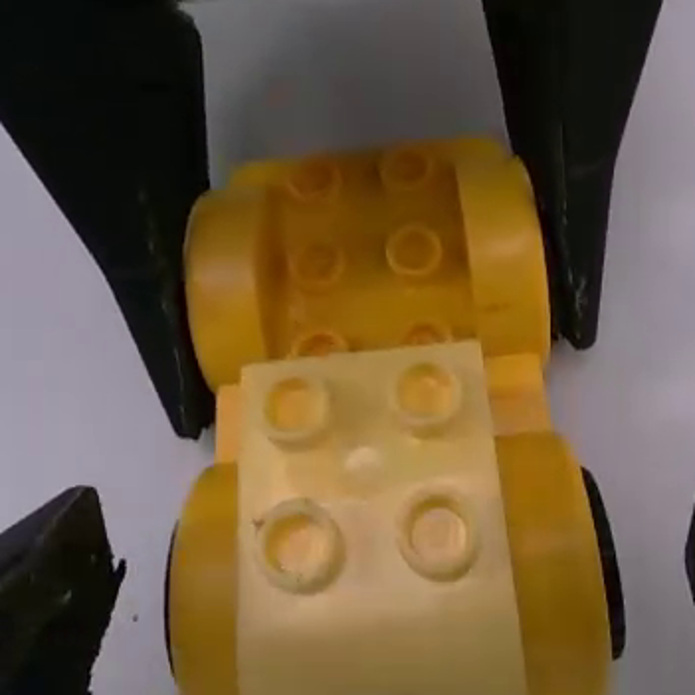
(1) The pale yellow block at pixel <385, 610> is the target. How far do I shift sideways and vertically to align? (in millimetres)
Solution: Needs 2 millimeters left and 4 millimeters down to point at the pale yellow block at pixel <385, 610>.
(2) the depth at the pale yellow block at pixel <385, 610>? (in millimetres)
Solution: 89 millimeters from the camera.
